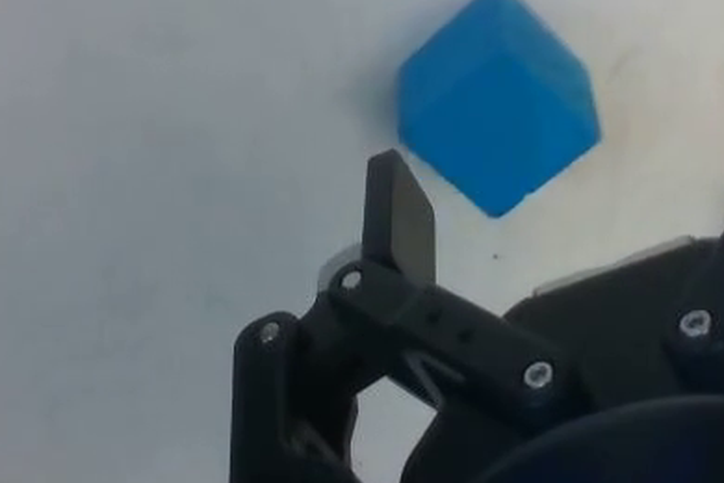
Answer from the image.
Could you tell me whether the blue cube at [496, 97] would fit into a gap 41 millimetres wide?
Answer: No
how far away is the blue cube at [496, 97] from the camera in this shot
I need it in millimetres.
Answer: 365 millimetres
